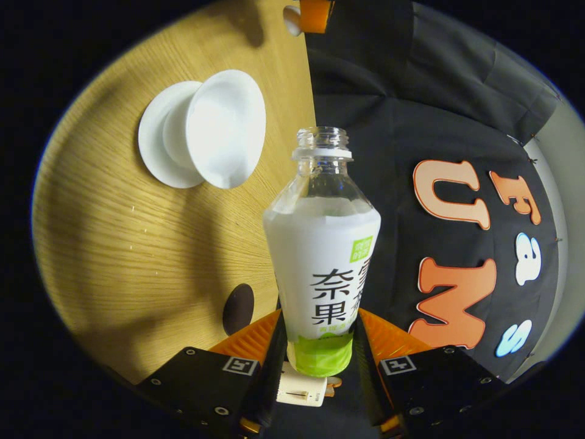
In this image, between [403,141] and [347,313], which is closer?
[347,313]

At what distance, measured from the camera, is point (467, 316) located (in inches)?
13.36

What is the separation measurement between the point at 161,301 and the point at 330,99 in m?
0.934

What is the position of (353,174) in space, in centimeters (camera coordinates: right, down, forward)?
(20.4, -17.7, 62.3)

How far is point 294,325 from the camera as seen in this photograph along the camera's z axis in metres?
0.104

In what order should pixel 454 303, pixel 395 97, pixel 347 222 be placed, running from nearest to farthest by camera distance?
pixel 347 222
pixel 454 303
pixel 395 97

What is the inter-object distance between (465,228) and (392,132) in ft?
1.648

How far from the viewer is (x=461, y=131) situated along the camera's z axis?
55.1 cm

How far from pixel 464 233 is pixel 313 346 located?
2.081 feet

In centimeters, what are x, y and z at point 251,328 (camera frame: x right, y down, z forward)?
(-2.9, 7.9, 10.6)

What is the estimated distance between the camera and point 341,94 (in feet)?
2.238

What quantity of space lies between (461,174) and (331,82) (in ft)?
2.230

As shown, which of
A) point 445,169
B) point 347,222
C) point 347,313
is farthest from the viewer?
point 445,169

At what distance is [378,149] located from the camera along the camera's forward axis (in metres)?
0.626

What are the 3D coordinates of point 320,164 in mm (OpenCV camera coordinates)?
(12, -29, 87)

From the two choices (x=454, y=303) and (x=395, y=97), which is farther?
(x=395, y=97)

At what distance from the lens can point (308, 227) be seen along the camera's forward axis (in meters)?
0.075

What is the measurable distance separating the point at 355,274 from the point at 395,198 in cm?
55.8

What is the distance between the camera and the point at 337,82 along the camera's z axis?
62.0cm

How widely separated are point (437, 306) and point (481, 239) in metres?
0.300

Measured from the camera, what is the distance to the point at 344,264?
3.12 inches

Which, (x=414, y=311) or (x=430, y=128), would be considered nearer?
(x=414, y=311)

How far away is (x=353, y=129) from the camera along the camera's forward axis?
685mm
